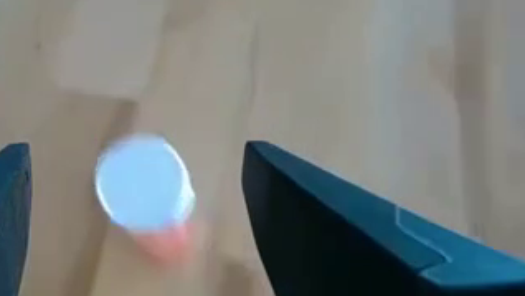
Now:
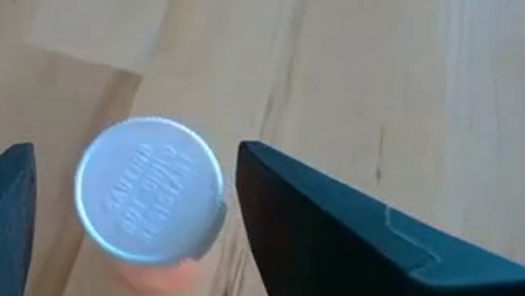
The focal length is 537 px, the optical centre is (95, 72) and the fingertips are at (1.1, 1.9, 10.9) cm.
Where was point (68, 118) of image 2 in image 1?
[85, 139]
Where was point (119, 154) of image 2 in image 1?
[124, 163]
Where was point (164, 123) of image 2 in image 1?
[152, 139]
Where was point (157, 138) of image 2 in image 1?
[148, 150]
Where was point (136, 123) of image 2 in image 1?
[135, 140]
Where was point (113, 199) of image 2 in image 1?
[125, 195]
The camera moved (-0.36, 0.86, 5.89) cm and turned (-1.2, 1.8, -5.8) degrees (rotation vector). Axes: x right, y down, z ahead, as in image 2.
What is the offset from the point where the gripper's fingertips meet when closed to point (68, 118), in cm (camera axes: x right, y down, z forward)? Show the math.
Same point in image 1: (85, 139)
Lens distortion: small
Without the rotation = (85, 139) rotated by (1.2, -1.8, 5.8) degrees = (62, 125)
Parallax in y = 125 - 118 = 7 px, too small to triangulate
Depth ≈ 16.9 cm
Right of the camera = (x - centre x) × depth / focal length = (68 - 95) × 16.9 / 537 = -0.8 cm
Down from the camera = (y - centre y) × depth / focal length = (118 - 72) × 16.9 / 537 = 1.4 cm
From the fingertips = (right, down, depth) - fingertips = (-0.8, 1.4, 16.9) - (1.1, 1.9, 10.9) = (-1.9, -0.5, 6.0) cm
Would the fingertips close on that exact spot? no
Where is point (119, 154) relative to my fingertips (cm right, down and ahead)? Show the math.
Same point in image 1: (124, 163)
Lens distortion: small
Without the rotation = (124, 163) rotated by (1.2, -1.8, 5.8) degrees = (98, 153)
Parallax in x = 98 - 119 = -21 px
Pixels from centre = 98 - 95 = 3 px
Depth = (focal length × move right - pixels from centre × move ahead) / parallax = (537 × (-0.36) - 3 × 5.89) / (-21) = (-193.32 - 17.67) / (-21) = -210.99 / (-21) = 10.0 cm
Right of the camera = (x - centre x) × depth / focal length = (119 - 95) × 10.0 / 537 = 0.4 cm
Down from the camera = (y - centre y) × depth / focal length = (154 - 72) × 10.0 / 537 = 1.5 cm
From the fingertips = (right, down, depth) - fingertips = (0.4, 1.5, 10.0) - (1.1, 1.9, 10.9) = (-0.7, -0.4, -0.9) cm
Would the fingertips close on that exact spot? yes
